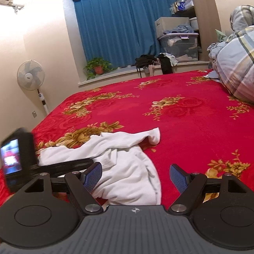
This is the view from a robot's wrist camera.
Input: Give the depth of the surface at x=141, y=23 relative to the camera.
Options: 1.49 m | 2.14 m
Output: 2.14 m
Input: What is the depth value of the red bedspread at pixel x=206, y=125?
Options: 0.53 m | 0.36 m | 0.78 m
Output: 0.53 m
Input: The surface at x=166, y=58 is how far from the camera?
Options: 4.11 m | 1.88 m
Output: 1.88 m
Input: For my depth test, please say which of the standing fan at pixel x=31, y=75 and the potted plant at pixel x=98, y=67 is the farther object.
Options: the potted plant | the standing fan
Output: the potted plant
